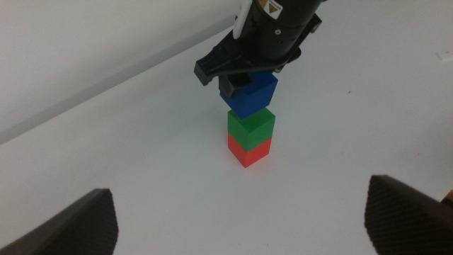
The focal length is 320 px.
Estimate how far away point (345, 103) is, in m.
0.586
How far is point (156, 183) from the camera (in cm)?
49.8
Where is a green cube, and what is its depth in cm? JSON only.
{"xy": [250, 130], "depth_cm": 44.1}
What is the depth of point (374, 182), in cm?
11.2
